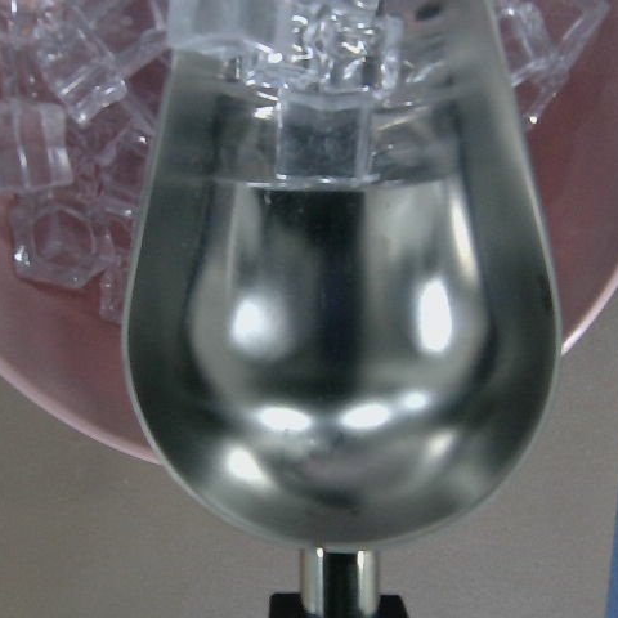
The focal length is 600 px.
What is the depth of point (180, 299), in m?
0.145
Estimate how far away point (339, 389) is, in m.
0.141
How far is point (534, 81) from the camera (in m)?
0.183
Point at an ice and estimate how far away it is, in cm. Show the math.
Pixel: (14, 135)
Edge pixels: (7, 98), (26, 192)
Apparent size = sqrt((26 - 7)^2 + (192 - 98)^2) = 96 px
True size: about 2.7 cm
Distance = focal length * true size / apparent size = 600 * 2.7 / 96 = 16.9 cm
